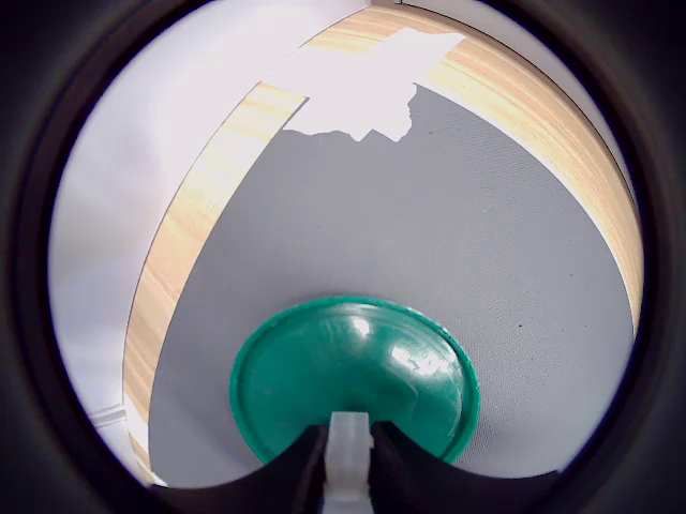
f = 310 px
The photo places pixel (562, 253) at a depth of 8 centimeters.
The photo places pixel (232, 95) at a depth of 10 centimeters.
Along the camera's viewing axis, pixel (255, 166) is 10 centimeters out.
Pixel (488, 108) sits 9 centimeters from the camera.
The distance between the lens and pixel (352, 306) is 9 centimeters.
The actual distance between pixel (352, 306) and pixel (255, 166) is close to 6 centimeters.
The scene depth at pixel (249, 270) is 10 centimeters.
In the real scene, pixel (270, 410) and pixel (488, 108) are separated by 14 centimeters, point to point.
